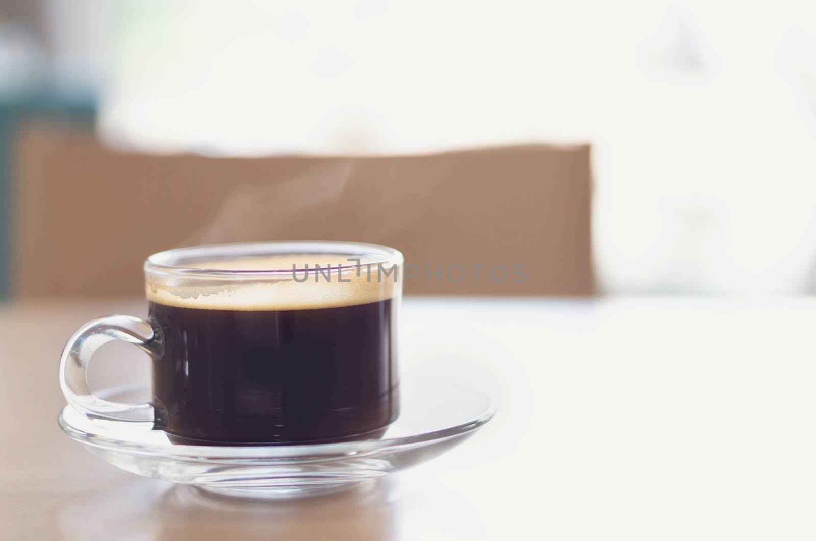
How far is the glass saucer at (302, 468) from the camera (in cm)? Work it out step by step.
Endpoints: (71, 438), (494, 405)
Real size ~ 17.6 cm
Size in the image = sqrt((494 - 71)**2 + (438 - 405)**2) = 424 px
Focal length ~ 2020 px
Depth = focal length * real size / size in the image = 2020 * 17.6 / 424 = 83.8 cm
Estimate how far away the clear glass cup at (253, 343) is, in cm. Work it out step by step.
Endpoints: (63, 347), (398, 347)
Real size ~ 14.8 cm
Size in the image = 398 - 63 = 335 px
Depth = focal length * real size / size in the image = 2020 * 14.8 / 335 = 89.2 cm
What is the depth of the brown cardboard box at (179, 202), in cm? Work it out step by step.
Endpoints: (14, 209), (591, 209)
Real size ~ 37.8 cm
Size in the image = 591 - 14 = 577 px
Depth = focal length * real size / size in the image = 2020 * 37.8 / 577 = 132.3 cm
